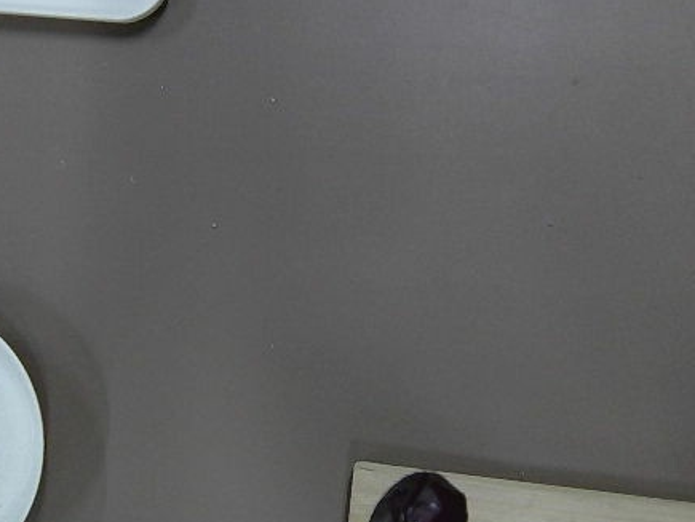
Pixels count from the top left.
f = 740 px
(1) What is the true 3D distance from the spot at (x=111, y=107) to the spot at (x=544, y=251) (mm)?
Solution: 314 millimeters
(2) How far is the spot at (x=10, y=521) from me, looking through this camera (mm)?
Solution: 484 millimeters
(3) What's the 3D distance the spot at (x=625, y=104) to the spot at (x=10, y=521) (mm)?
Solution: 498 millimeters
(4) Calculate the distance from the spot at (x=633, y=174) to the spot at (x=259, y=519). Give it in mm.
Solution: 336 millimeters
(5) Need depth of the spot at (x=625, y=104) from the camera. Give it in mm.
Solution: 501 millimeters
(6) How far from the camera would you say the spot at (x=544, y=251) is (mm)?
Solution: 497 millimeters
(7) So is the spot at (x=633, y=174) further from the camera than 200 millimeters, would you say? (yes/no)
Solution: yes
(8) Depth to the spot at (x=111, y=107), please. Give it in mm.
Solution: 517 millimeters
